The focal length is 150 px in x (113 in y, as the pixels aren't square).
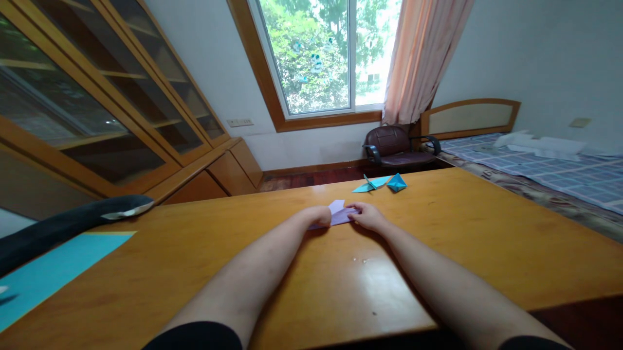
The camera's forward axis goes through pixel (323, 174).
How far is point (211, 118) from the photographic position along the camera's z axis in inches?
59.42

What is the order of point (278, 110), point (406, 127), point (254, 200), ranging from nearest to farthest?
point (254, 200), point (278, 110), point (406, 127)

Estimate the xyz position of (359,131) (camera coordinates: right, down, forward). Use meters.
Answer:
(0.421, -0.673, 1.780)

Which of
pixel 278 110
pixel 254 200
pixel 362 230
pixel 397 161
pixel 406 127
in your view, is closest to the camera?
pixel 362 230

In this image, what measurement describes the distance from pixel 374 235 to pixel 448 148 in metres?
1.643

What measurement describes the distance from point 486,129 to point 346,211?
2.324m

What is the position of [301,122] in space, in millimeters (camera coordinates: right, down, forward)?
(-240, -747, 1622)

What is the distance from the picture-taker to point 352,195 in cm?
55.1

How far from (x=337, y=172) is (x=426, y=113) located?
4.190ft

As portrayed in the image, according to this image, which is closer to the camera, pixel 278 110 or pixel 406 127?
pixel 278 110

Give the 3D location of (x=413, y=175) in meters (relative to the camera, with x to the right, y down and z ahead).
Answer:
(0.359, 0.004, 0.611)

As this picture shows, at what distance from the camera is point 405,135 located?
1.758 m

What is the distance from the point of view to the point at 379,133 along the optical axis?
1.659 m

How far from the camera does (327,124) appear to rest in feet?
5.560

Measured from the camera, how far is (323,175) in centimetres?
190.2

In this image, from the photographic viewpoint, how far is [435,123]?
5.335ft

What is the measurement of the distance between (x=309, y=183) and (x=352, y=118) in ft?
3.437

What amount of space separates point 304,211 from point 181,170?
3.290 ft

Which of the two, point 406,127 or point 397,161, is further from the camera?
point 406,127

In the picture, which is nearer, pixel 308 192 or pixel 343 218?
pixel 343 218

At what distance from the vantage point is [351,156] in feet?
6.460

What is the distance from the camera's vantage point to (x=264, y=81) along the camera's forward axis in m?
1.328

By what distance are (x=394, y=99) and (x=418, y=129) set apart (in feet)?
1.645
